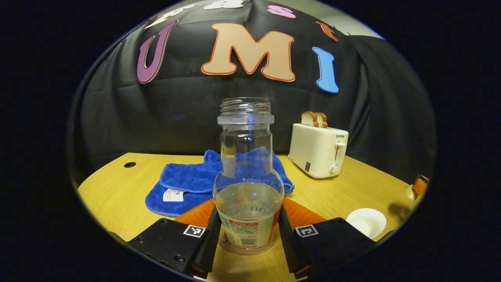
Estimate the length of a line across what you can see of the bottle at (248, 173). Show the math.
Physical size ≈ 4.7 cm
Opposite edges: (219, 173), (279, 175)
Size in pixels = sqrt((279 - 219)^2 + (175 - 173)^2) = 60 px
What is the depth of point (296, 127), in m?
0.417
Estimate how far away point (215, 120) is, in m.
0.412
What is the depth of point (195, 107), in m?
0.383
